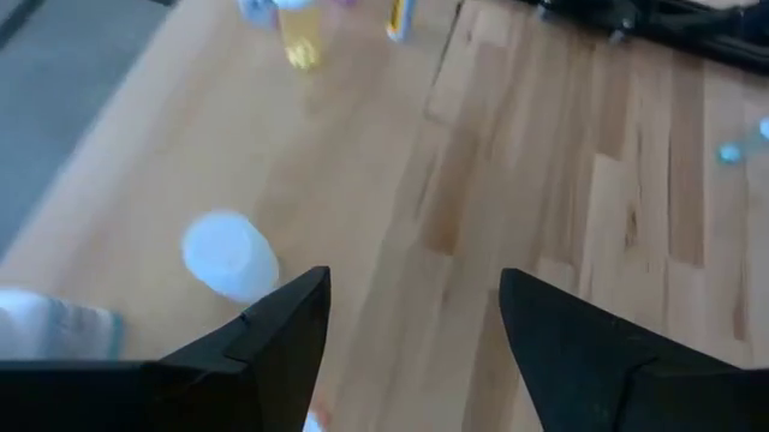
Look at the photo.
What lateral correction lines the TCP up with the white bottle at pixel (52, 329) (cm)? left: 14.5 cm
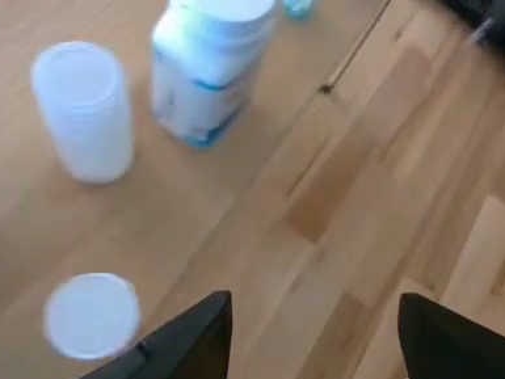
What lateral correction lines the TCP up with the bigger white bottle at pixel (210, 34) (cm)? left: 3.8 cm
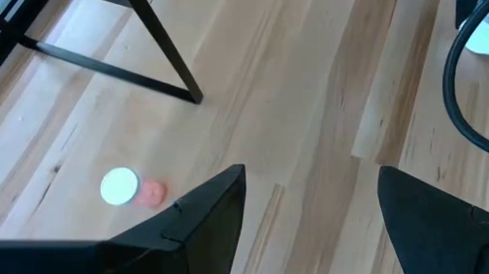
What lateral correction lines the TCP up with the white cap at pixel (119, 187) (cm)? left: 13.0 cm
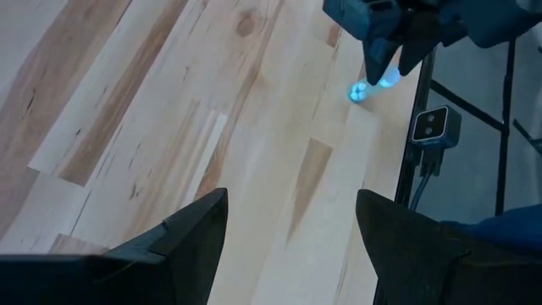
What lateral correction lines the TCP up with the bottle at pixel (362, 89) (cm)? right: 9.7 cm
